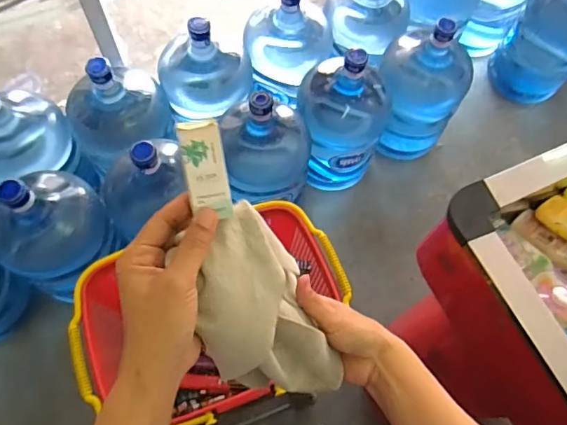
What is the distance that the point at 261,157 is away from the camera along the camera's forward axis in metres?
1.270

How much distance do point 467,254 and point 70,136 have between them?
3.753 feet

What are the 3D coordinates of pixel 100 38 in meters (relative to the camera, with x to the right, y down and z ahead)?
(-0.518, -0.494, 1.380)

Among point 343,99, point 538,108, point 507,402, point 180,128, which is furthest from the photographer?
point 538,108

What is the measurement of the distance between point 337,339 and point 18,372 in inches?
52.26

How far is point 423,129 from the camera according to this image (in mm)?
1638

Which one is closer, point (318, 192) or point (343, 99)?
point (343, 99)

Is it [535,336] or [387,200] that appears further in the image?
[387,200]

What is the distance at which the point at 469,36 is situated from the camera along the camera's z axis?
6.258 ft

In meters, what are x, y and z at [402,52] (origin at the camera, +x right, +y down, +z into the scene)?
(0.344, -0.464, 1.405)

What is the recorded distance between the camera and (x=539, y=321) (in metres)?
0.550

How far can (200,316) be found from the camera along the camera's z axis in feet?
1.162

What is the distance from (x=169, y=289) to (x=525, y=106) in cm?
194.5

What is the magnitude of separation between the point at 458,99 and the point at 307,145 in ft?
1.924

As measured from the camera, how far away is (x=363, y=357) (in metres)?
0.466

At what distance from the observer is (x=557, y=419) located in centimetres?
55.3

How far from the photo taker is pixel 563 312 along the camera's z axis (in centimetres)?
60.4

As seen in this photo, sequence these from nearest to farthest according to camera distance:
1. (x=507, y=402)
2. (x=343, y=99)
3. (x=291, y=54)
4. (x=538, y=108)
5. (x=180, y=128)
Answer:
(x=180, y=128), (x=507, y=402), (x=343, y=99), (x=291, y=54), (x=538, y=108)

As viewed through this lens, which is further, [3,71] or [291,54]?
[3,71]

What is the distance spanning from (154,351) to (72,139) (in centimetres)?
118.3

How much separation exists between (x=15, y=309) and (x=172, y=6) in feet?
4.284

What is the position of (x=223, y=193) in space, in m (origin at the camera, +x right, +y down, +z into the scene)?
(-0.043, -0.014, 0.350)

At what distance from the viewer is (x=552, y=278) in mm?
649
